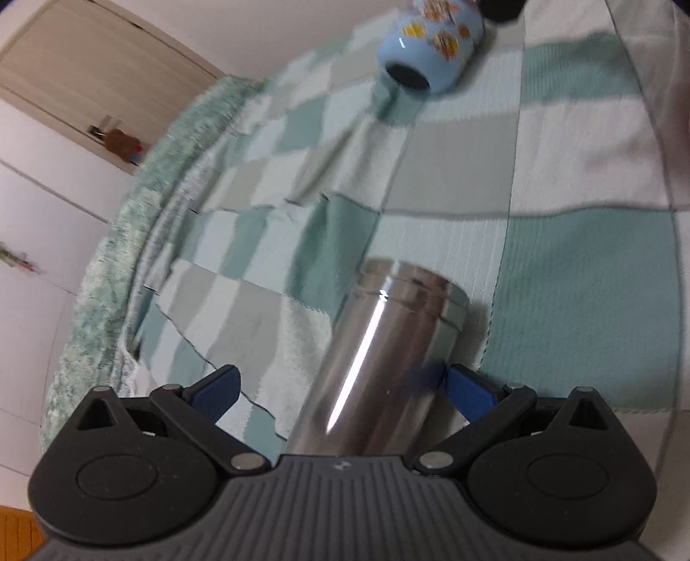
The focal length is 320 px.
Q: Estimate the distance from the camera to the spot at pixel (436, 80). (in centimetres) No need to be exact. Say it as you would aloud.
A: twenty-three centimetres
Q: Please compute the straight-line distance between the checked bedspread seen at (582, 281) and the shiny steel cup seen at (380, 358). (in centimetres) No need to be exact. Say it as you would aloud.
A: ten centimetres
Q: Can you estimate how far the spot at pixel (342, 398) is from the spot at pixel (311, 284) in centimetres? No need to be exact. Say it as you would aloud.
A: thirteen centimetres
